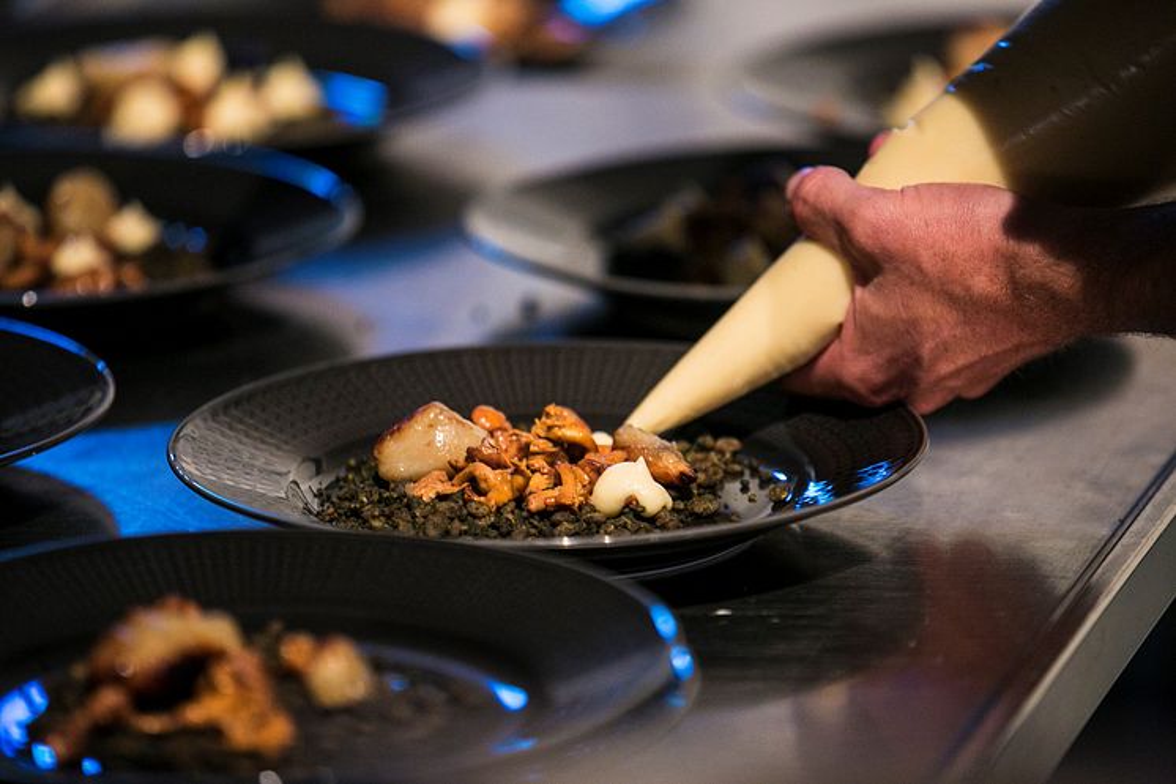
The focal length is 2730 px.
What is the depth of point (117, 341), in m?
1.315
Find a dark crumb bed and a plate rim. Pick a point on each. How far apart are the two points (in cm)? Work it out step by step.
Dark crumb bed: at (514, 521), depth ≈ 102.8 cm
Plate rim: at (539, 541), depth ≈ 98.4 cm
Gap in the image plane ≈ 1.2 cm
Depth gap = 102.8 − 98.4 = 4.4 cm
Straight-line distance = √(gap in the image plane² + depth gap²) = √(1.2² + 4.4²) = 4.6 cm
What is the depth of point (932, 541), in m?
1.087
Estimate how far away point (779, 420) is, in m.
1.159
